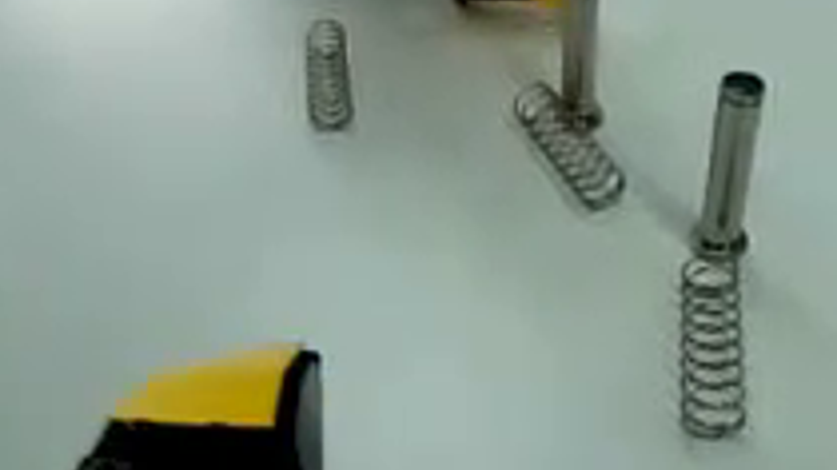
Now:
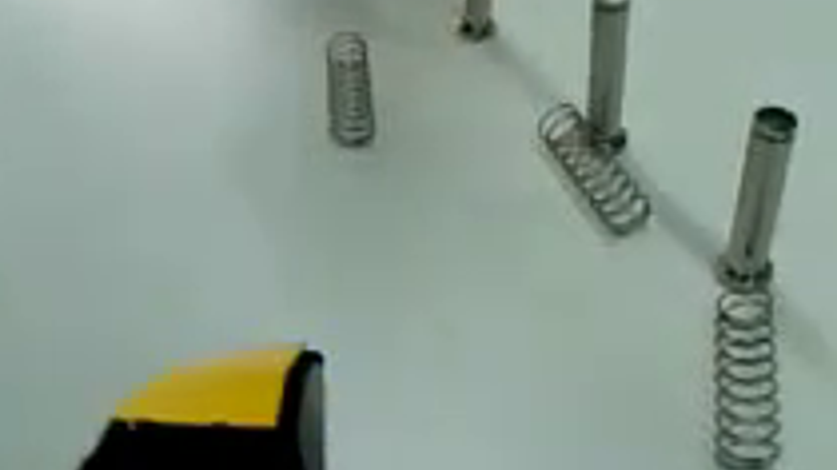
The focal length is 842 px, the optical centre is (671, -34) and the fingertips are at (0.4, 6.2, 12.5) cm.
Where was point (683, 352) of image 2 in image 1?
[653, 322]
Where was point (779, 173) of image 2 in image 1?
[748, 138]
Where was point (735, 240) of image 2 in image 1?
[707, 210]
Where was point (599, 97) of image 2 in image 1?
[573, 74]
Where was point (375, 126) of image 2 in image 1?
[352, 110]
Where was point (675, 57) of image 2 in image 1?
[654, 37]
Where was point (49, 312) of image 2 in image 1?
[39, 302]
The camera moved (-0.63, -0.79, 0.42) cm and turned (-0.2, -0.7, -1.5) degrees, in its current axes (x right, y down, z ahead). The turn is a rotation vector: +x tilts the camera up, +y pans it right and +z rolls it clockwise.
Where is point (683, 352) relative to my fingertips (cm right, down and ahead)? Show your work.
In image 1: (653, 322)
Lens distortion: too large to triangulate
Depth ≈ 20.4 cm
Right of the camera ≈ 0.3 cm
Down from the camera ≈ 10.1 cm
Offset = (right, down, depth) − fingertips = (0.3, 10.1, 20.4) − (0.4, 6.2, 12.5) = (-0.1, 3.9, 7.9) cm
Would closing now pinch that exact spot? no
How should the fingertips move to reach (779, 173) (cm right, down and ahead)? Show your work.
In image 1: (748, 138)
Lens distortion: small
With the camera's turn undone = (748, 138) rotated by (0.2, 0.7, 1.5) degrees = (754, 137)
Shift in y = 137 − 173 = -36 px
Pixels from centre = 137 − (-34) = 171 px
Depth = (focal length × move down − pixels from centre × move ahead) / shift = (842 × (-0.79) − 171 × 0.42) / (-36) = (-665.18 − 71.82) / (-36) = -737 / (-36) = 20.5 cm
Right of the camera ≈ 2.7 cm
Down from the camera ≈ 5.2 cm
Offset = (right, down, depth) − fingertips = (2.7, 5.2, 20.5) − (0.4, 6.2, 12.5) = (2.3, -1.0, 8.0) cm
Would closing now pinch that exact spot? no
